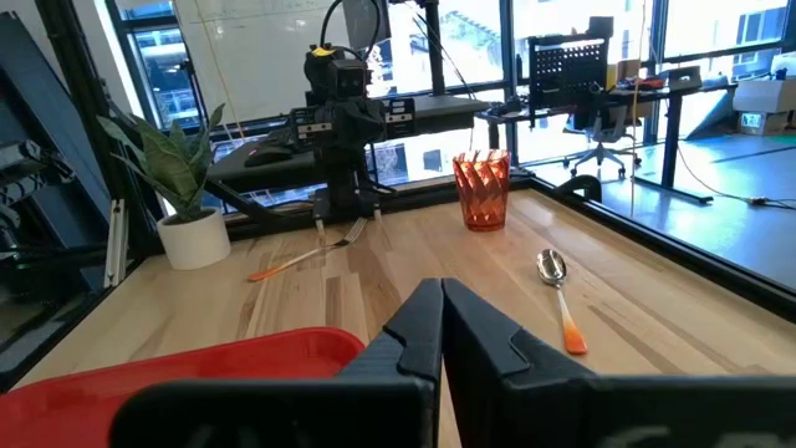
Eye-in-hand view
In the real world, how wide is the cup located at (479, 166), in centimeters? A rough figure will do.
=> Edge to edge, the cup located at (479, 166) spans 7 centimeters.
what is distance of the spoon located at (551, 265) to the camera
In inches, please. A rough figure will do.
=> The spoon located at (551, 265) has a depth from the camera of 19 inches.
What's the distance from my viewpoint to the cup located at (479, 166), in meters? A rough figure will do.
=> From where the picture was taken, the cup located at (479, 166) is about 0.61 meters away.
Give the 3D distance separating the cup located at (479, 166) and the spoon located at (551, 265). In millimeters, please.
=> The cup located at (479, 166) and the spoon located at (551, 265) are 200 millimeters apart.
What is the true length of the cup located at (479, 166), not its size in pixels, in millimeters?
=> Measured end to end, the cup located at (479, 166) is approximately 129 millimeters.
